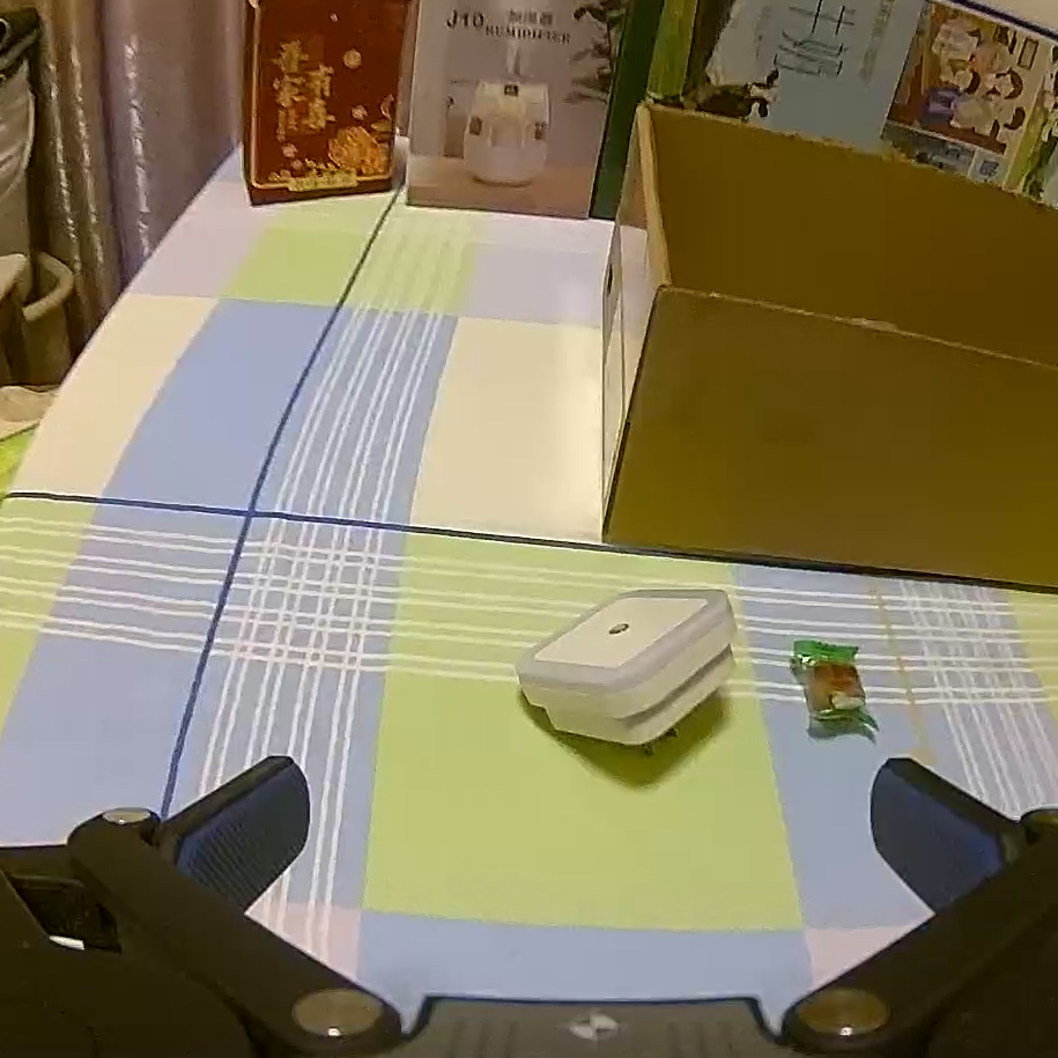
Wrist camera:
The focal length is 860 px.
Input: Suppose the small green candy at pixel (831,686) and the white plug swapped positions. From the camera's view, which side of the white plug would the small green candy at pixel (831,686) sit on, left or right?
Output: Left.
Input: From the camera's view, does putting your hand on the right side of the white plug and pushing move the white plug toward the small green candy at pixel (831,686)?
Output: No.
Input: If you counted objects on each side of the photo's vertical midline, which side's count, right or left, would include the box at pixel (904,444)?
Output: Right.
